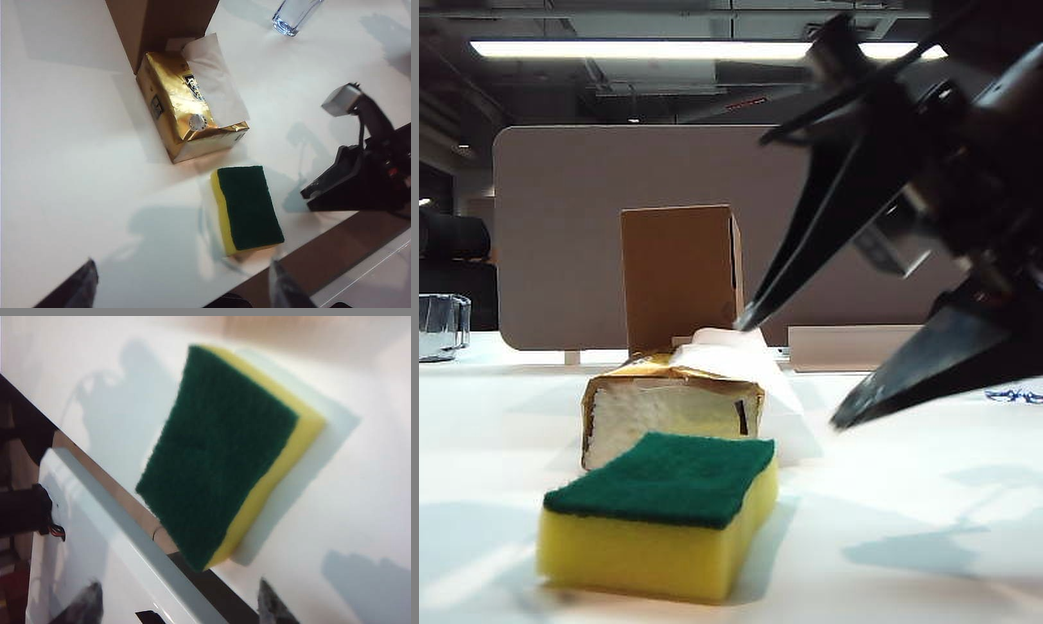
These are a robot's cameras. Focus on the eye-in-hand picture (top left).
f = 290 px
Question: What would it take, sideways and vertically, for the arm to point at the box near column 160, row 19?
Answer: 52 mm left, 53 mm up

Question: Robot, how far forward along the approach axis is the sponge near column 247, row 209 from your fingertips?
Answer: 217 mm

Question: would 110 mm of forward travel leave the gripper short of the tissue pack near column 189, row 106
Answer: Yes

